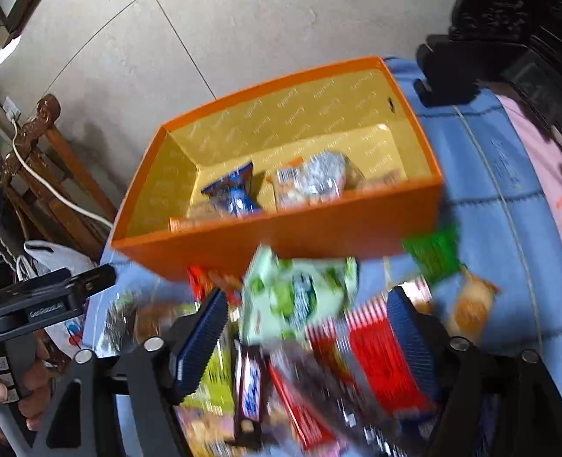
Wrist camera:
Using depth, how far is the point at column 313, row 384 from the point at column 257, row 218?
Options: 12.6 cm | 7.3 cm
12.6 cm

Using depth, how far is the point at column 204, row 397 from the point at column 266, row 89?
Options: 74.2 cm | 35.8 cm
35.8 cm

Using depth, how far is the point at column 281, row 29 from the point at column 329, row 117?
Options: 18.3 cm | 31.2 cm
18.3 cm

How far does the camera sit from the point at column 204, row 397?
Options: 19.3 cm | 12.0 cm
19.3 cm

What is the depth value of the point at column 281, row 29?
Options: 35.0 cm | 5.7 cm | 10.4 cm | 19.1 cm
35.0 cm

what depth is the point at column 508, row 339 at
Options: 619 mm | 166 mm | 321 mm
166 mm

